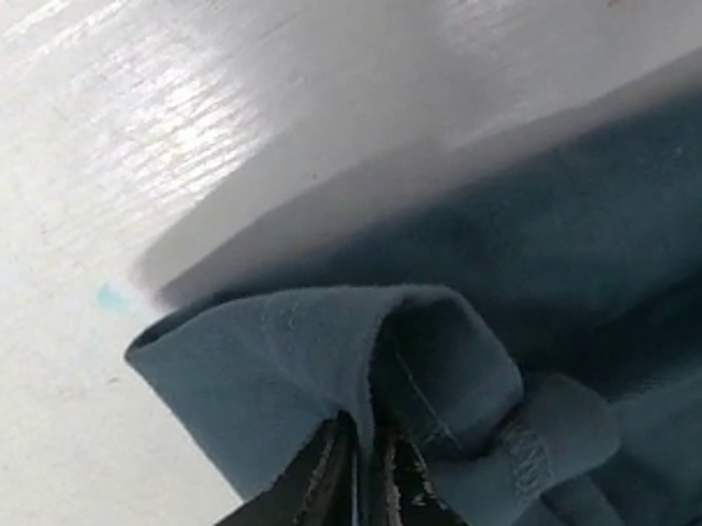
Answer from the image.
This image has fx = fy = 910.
Q1. If you stretched a string from the spot at (297, 330) straight to the t-shirt at (682, 307), how long would it be? Answer in mm. No need to be exact.
A1. 75 mm or so.

Q2. How far into the scene is the t-shirt at (682, 307), counting from the camera? Answer in mm. No need to be exact.
A2. Maybe 169 mm.

Q3. i need the depth for the spot at (297, 330)
Answer in mm. No need to be exact.
A3. Close to 147 mm.

